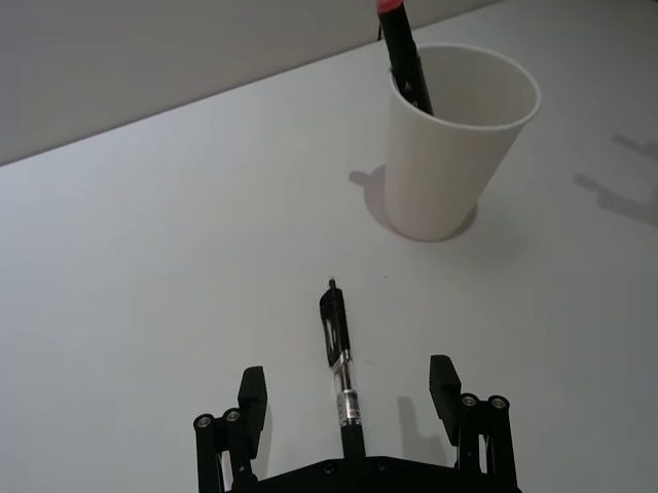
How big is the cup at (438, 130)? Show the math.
Real size ~ 12.4 cm
Endpoints: (386, 210), (491, 51)
Size in the image = sqrt((491 - 386)**2 + (210 - 51)**2) = 191 px
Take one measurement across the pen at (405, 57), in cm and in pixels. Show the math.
Real size ~ 1.5 cm
Endpoints: (391, 61), (417, 54)
Size in the image = sqrt((417 - 391)**2 + (61 - 54)**2) = 27 px
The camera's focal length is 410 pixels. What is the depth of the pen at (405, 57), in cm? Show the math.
Distance = focal length * real size / size in the image = 410 * 1.5 / 27 = 22.8 cm
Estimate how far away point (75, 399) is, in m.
0.223
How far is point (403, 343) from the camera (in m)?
0.257
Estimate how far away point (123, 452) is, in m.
0.210
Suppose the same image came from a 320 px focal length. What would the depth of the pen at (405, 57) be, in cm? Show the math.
Distance = focal length * real size / size in the image = 320 * 1.5 / 27 = 17.8 cm
